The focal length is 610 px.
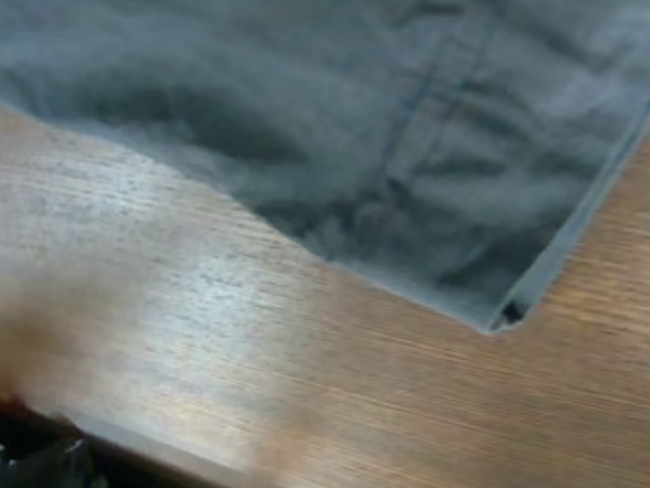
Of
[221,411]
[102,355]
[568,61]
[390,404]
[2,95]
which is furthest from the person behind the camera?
[102,355]

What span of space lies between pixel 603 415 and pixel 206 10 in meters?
0.179

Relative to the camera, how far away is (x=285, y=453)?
27.1 centimetres

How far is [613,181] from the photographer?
159 mm

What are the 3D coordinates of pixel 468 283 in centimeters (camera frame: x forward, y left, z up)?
(18.5, -4.4, -1.2)

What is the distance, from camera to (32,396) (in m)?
0.360

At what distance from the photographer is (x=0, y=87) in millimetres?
251

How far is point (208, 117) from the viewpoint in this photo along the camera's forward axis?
0.208 m

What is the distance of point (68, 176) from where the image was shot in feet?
0.878

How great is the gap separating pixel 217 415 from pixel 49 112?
146mm

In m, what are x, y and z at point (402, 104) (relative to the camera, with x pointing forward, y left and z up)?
(0.179, -0.023, 0.041)

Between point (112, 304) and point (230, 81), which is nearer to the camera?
point (230, 81)

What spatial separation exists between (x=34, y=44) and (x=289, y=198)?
113mm

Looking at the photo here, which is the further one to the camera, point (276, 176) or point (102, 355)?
point (102, 355)

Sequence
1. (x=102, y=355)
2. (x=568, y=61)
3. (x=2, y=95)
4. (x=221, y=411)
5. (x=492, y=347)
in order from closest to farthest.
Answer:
(x=568, y=61), (x=492, y=347), (x=2, y=95), (x=221, y=411), (x=102, y=355)

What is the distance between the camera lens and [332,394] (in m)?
0.242

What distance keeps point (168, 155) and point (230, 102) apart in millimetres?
36

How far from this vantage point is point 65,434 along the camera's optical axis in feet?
1.180

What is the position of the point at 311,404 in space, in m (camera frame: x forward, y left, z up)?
(0.251, 0.005, -0.065)

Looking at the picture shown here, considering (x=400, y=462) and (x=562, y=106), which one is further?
(x=400, y=462)

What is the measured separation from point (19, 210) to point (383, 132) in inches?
7.59

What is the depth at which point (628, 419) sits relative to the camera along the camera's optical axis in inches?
7.23

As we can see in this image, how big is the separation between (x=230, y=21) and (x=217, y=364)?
0.473 feet
